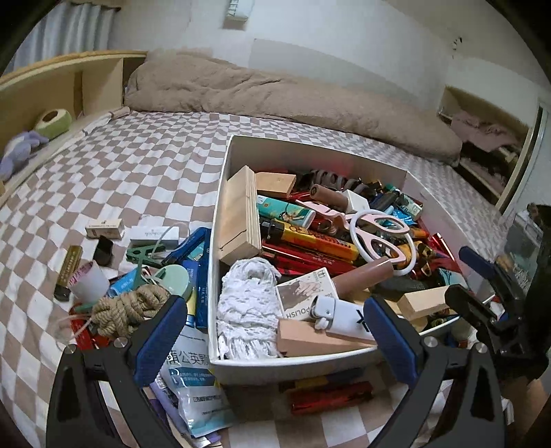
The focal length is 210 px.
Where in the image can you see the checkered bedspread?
[144,161]

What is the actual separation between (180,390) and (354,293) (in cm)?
13.6

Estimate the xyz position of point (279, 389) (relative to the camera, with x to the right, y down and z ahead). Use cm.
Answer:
(0.5, 13.3, 14.8)

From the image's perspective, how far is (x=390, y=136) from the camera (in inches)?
33.93

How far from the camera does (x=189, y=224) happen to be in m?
0.288

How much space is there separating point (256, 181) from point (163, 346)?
21.4 centimetres

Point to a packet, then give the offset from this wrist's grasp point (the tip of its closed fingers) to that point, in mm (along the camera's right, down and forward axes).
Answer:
[196, 379], offset (-54, 66, -13)

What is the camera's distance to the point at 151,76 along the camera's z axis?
23.55 inches

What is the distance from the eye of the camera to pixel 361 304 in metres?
0.138

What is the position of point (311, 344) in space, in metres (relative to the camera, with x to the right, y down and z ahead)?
(0.021, 0.060, 0.106)

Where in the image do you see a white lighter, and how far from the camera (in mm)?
[348,315], 113 mm

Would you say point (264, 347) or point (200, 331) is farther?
point (200, 331)

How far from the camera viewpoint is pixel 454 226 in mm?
219

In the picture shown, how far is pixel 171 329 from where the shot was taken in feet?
0.286

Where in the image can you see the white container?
(224, 192)

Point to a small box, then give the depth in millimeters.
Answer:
(303,293), 136 millimeters

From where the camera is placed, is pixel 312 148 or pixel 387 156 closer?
pixel 312 148

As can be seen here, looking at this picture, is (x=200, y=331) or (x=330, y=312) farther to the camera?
(x=200, y=331)

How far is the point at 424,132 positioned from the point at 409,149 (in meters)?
0.159

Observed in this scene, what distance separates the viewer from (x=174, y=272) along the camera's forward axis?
0.654 ft

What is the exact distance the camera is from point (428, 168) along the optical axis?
0.826m

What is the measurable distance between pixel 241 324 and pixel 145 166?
40.7 centimetres

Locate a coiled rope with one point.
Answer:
(127, 308)
